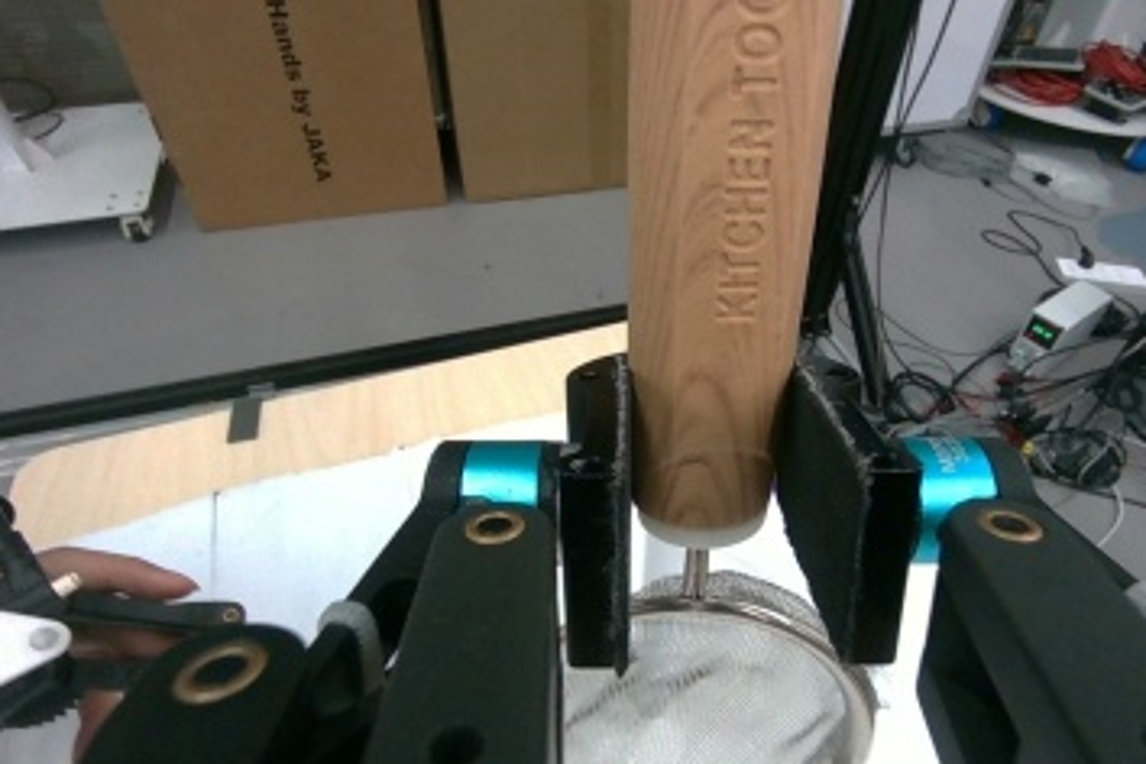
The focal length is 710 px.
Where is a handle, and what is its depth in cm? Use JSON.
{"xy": [733, 56], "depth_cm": 7.9}
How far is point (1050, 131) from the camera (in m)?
2.381
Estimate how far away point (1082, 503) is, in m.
1.288
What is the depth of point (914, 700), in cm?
39.1
